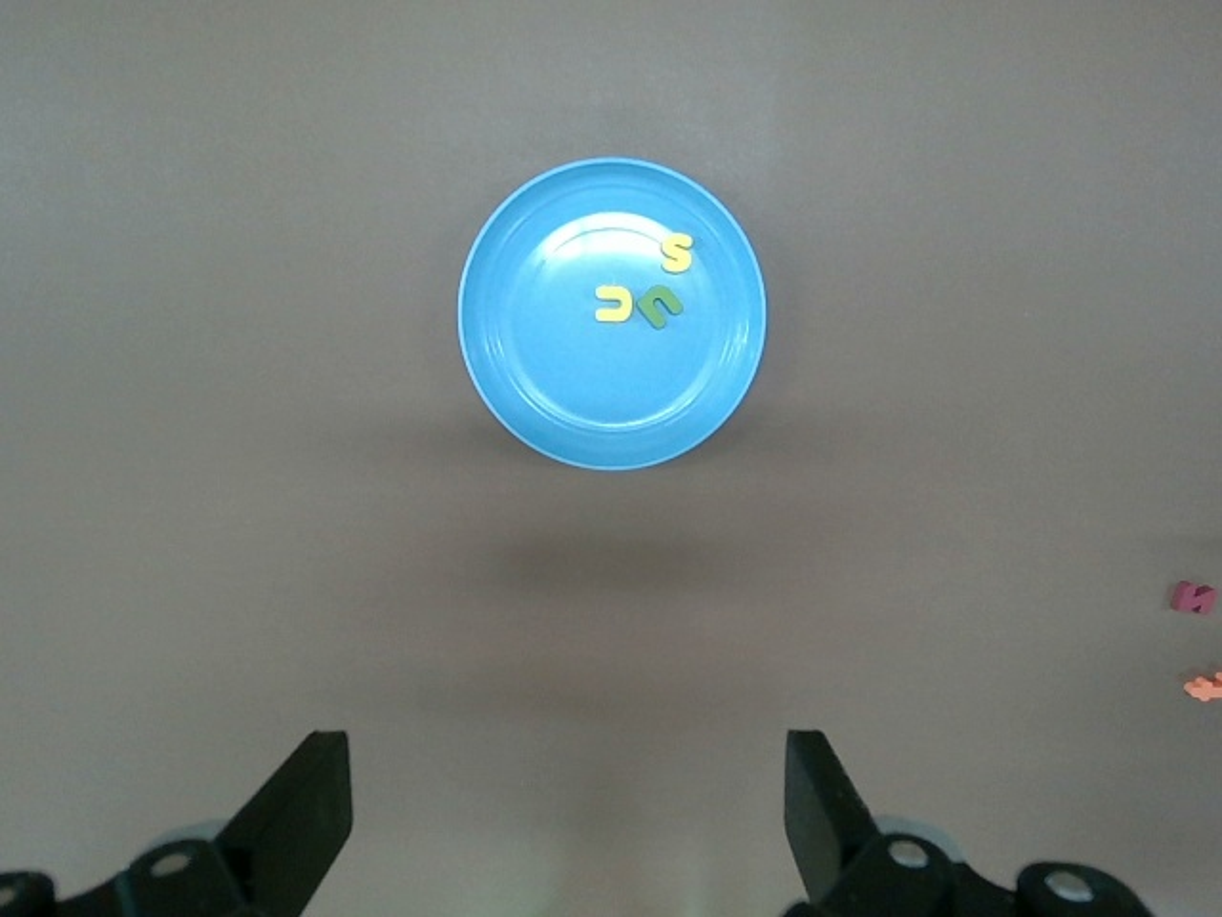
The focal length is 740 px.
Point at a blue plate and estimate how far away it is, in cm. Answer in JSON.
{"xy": [613, 310], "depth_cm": 48.8}
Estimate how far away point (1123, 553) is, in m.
0.538
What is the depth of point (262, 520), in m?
0.531
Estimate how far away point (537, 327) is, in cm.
49.1
